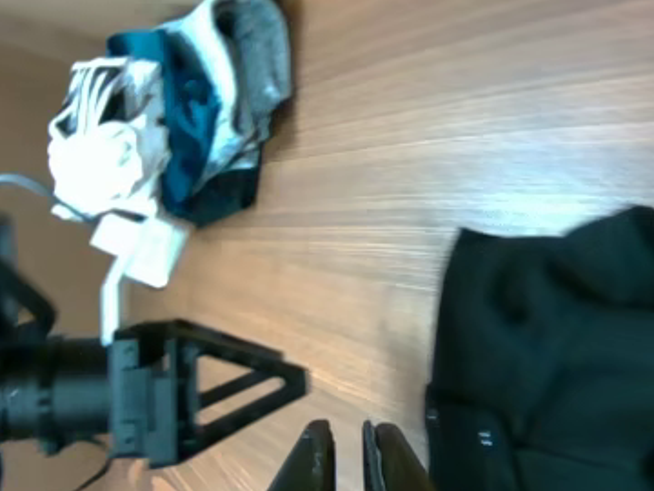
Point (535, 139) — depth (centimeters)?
35.7 cm
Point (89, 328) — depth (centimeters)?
92.4 cm
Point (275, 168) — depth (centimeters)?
61.2 cm
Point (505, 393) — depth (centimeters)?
31.1 cm
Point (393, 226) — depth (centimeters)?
45.7 cm
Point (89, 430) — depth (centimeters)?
31.0 cm
